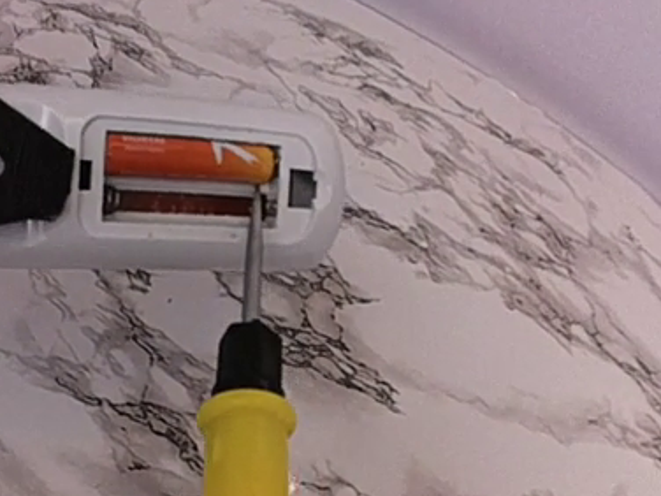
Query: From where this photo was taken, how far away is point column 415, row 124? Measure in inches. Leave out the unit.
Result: 15.8
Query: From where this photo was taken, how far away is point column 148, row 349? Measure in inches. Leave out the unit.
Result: 9.4
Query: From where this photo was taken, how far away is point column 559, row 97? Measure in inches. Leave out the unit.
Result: 19.7
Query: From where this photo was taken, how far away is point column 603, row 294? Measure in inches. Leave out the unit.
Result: 14.2
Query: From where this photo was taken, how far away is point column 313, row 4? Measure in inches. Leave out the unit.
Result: 18.6
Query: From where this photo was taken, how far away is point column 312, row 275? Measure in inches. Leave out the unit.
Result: 11.5
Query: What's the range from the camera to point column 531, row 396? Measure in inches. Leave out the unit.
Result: 11.4
